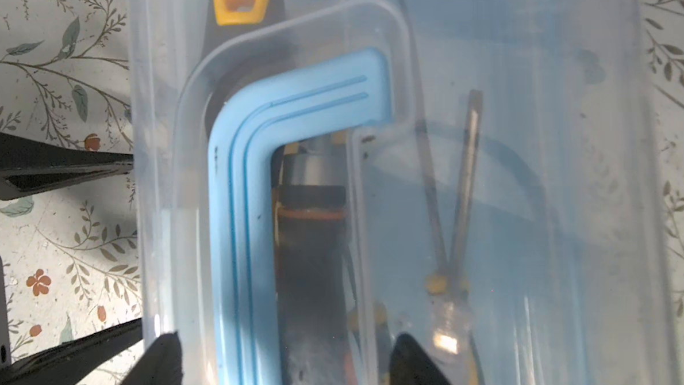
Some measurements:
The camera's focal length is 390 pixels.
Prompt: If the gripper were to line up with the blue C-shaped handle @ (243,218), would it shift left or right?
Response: left

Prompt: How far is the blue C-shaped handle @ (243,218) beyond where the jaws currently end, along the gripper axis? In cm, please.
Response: 2.7

